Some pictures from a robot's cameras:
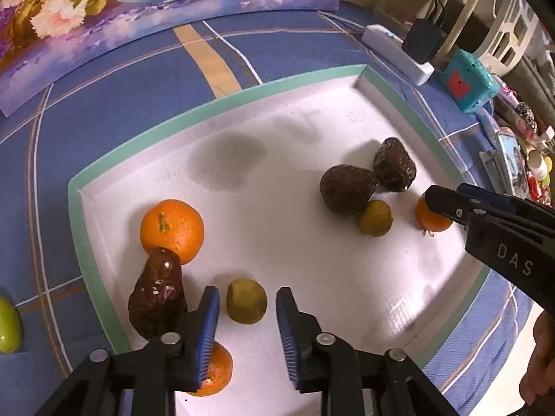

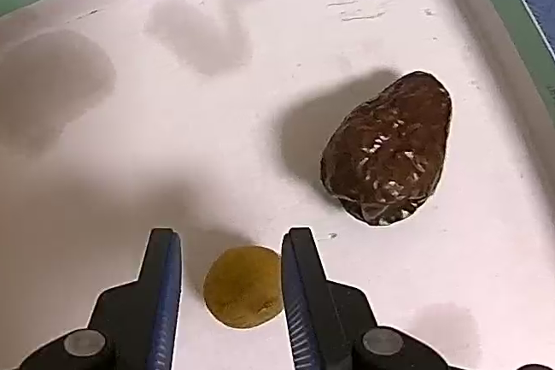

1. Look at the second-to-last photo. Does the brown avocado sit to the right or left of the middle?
left
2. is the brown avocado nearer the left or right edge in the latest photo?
right
